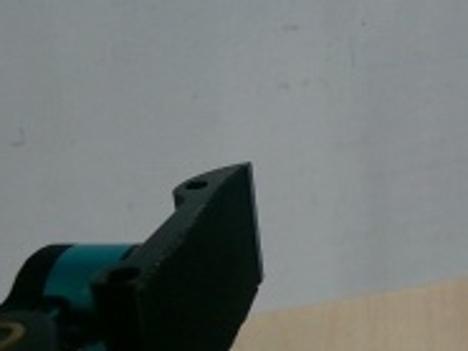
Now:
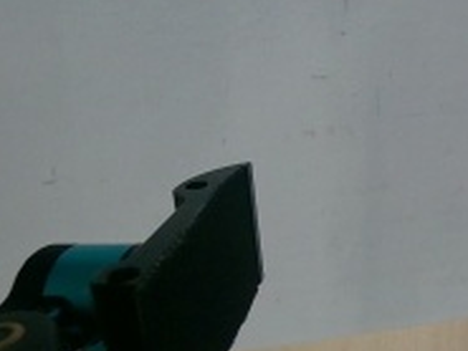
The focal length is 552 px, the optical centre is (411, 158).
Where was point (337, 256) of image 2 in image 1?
[320, 216]
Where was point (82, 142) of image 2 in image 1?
[50, 102]
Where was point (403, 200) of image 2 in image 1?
[384, 156]
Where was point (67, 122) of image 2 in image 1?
[33, 81]
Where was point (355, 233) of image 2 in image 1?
[337, 191]
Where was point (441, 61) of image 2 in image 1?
[415, 9]
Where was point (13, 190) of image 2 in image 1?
out of view
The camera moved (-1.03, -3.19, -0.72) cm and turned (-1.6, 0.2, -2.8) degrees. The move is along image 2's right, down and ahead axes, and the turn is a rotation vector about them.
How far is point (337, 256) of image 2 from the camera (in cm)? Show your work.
Match in image 1: (320, 216)
Lens distortion: small
Without the rotation = (320, 216) rotated by (1.6, -0.2, 2.8) degrees = (316, 196)
Shift in y = 196 − 256 = -60 px
Pixels from centre = 196 − 158 = 38 px
Depth = (focal length × move down − pixels from centre × move ahead) / shift = (552 × (-3.19) − 38 × (-0.72)) / (-60) = (-1760.88 − (-27.36)) / (-60) = -1733.52 / (-60) = 28.9 cm
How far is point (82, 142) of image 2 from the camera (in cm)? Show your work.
Match in image 1: (50, 102)
Lens distortion: small
Without the rotation = (50, 102) rotated by (1.6, -0.2, 2.8) degrees = (49, 68)
Shift in y = 68 − 142 = -74 px
Pixels from centre = 68 − 158 = -90 px
Depth = (focal length × move down − pixels from centre × move ahead) / shift = (552 × (-3.19) − (-90) × (-0.72)) / (-74) = (-1760.88 − 64.8) / (-74) = -1825.68 / (-74) = 24.7 cm
